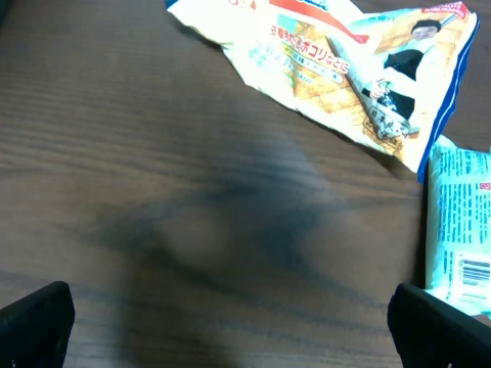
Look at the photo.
**Question:** fingertips to the yellow snack bag at pixel (x=348, y=51), forward component along the gripper's pointing direction only?
[A] 7.0 centimetres [B] 23.8 centimetres [C] 10.5 centimetres [D] 15.8 centimetres
**Answer:** [D]

**Question:** What lateral correction lines the TCP up with the pale blue packet at pixel (x=482, y=245)?
[A] 14.0 centimetres left [B] 14.0 centimetres right
**Answer:** [B]

**Question:** Is the yellow snack bag at pixel (x=348, y=51) left or right of the gripper, and by how much?
[A] 7.7 centimetres left [B] 7.7 centimetres right
**Answer:** [B]

**Question:** How far vertically does the yellow snack bag at pixel (x=348, y=51) sit from the gripper's forward line, in the gripper's own frame?
[A] 5.5 centimetres down [B] 5.5 centimetres up
**Answer:** [B]

**Question:** Tool tip moves 3 centimetres along its heading. Still short of the pale blue packet at pixel (x=482, y=245) afterwards?
[A] Yes [B] No
**Answer:** [A]

